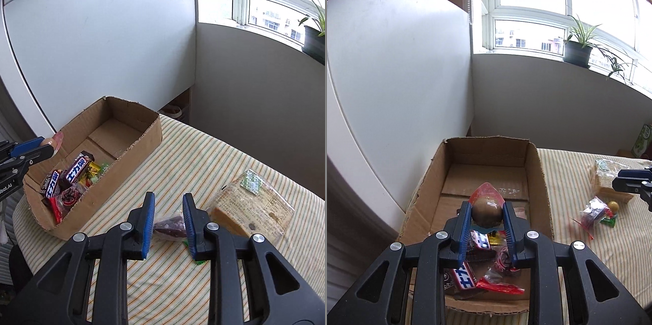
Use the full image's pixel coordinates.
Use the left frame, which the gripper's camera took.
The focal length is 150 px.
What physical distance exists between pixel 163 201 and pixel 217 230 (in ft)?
0.51

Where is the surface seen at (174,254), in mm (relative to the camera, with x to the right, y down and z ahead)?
(16, 124, 179)

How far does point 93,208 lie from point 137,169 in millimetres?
101

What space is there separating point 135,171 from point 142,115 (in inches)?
4.18

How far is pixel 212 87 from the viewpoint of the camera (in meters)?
0.62

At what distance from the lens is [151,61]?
0.40m

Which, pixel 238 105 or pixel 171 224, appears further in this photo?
pixel 238 105

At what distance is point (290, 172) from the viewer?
1.963 feet

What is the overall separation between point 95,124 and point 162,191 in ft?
0.71

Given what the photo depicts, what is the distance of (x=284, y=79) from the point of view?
0.37 meters

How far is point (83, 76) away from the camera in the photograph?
0.27 meters

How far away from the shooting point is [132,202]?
0.23 metres

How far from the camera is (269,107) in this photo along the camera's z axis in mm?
490

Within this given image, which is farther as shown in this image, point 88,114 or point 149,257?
point 88,114

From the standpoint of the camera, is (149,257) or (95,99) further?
(95,99)

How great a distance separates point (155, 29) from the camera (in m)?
0.33

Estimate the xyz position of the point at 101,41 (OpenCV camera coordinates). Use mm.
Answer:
(-142, -272, 248)
